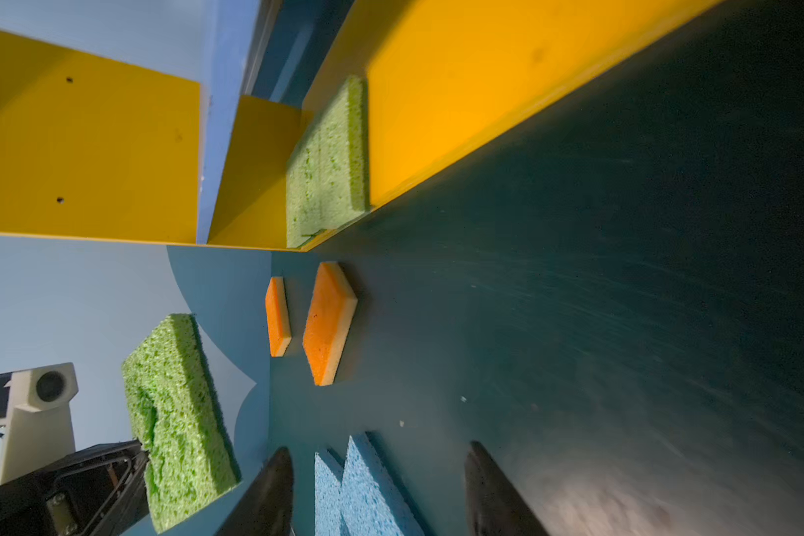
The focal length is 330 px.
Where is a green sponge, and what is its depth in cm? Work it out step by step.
Location: (192, 472)
Endpoints: (149, 335), (199, 509)
Size in pixels = sqrt((199 - 149)^2 + (509 - 335)^2) = 181 px
Real size: about 11.1 cm
Depth = focal length * real size / size in pixels = 330 * 11.1 / 181 = 20.2 cm
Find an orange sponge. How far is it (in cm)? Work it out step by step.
Location: (334, 297)
Endpoints: (316, 383), (341, 269)
Size in pixels = sqrt((341 - 316)^2 + (383 - 269)^2) = 117 px
Real size: about 12.6 cm
Depth = focal length * real size / size in pixels = 330 * 12.6 / 117 = 35.5 cm
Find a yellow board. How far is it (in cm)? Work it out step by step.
Location: (48, 141)
Endpoints: (38, 235), (49, 45)
Size in pixels = sqrt((49 - 38)^2 + (235 - 45)^2) = 190 px
Real size: about 19.1 cm
Depth = focal length * real size / size in pixels = 330 * 19.1 / 190 = 33.2 cm
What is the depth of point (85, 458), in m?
0.231
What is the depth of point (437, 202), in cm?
22.8
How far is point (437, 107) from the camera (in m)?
0.213
